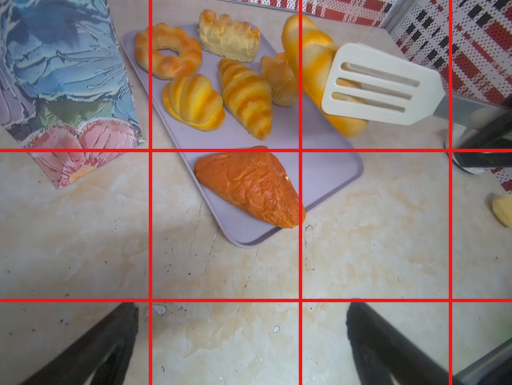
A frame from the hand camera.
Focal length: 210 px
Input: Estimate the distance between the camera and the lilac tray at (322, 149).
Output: That's 36.9 cm.
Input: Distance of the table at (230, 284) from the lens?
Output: I'd say 24.1 cm.
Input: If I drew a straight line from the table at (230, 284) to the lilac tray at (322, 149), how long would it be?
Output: It comes to 24.9 cm.
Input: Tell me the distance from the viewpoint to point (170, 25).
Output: Maybe 39.1 cm.
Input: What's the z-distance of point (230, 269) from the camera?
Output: The camera is 24.8 cm from point (230, 269).
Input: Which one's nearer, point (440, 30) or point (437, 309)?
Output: The closer one is point (437, 309).
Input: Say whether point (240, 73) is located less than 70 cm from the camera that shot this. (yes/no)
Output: yes
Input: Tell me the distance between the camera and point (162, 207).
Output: Approximately 25.2 cm.
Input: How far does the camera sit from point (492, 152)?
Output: Maybe 17.7 cm.
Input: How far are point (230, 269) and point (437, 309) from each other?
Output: Looks like 29.1 cm.
